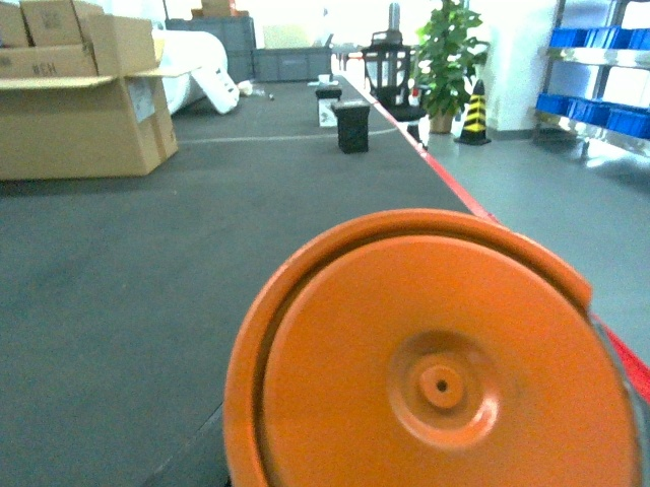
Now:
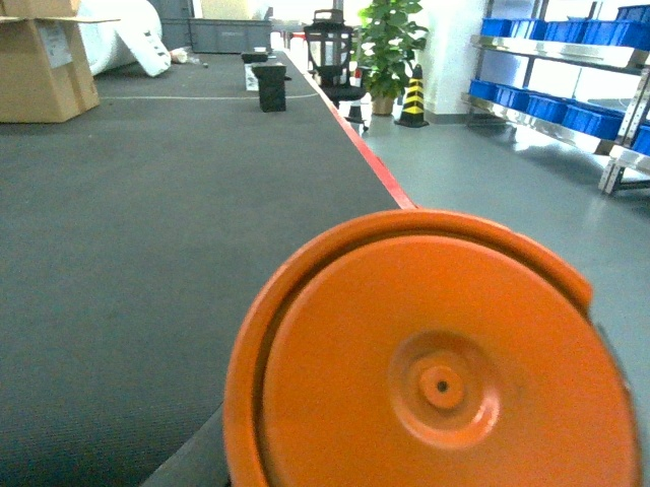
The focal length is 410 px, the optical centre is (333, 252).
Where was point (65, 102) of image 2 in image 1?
[149, 154]
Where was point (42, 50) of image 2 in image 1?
[130, 106]
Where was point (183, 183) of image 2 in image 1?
[281, 254]
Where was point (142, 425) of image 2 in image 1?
out of view
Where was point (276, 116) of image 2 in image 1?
[360, 158]
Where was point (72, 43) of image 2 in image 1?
[155, 94]
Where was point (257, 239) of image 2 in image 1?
hidden
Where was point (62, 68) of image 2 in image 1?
[146, 120]
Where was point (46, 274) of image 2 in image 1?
[156, 399]
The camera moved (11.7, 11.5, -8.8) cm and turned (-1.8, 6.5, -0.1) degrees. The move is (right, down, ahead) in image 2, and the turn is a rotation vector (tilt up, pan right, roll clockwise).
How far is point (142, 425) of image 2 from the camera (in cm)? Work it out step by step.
In image 1: out of view, so can't triangulate
Estimated depth ~ 33.1 cm
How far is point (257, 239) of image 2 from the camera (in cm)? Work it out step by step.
In image 1: hidden, so can't triangulate
Estimated depth ~ 58.9 cm
